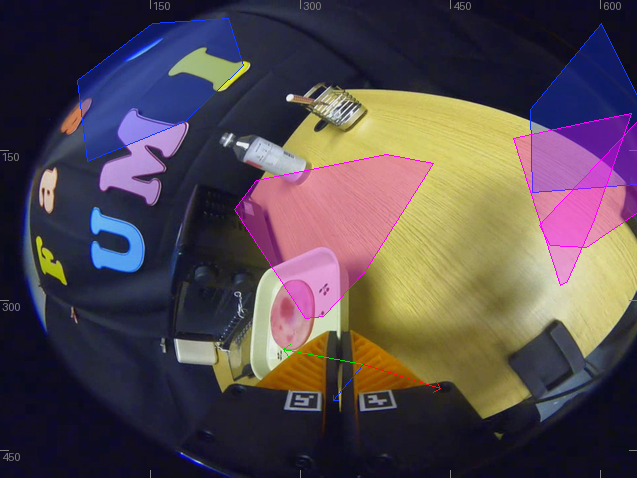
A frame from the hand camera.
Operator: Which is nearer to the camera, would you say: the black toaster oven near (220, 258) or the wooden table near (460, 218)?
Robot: the wooden table
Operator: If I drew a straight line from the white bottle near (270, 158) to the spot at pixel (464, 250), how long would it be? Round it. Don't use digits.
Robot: thirty-six centimetres
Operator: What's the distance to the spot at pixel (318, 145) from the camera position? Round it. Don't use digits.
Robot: forty-four centimetres
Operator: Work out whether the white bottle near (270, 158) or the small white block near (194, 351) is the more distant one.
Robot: the small white block
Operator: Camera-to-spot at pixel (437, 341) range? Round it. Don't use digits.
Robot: sixteen centimetres
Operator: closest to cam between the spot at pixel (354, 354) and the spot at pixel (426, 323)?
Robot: the spot at pixel (354, 354)
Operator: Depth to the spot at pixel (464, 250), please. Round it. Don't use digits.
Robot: sixteen centimetres
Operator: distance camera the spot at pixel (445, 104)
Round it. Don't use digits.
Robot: twenty-one centimetres
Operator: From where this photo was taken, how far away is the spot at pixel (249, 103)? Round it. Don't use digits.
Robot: fifty-eight centimetres
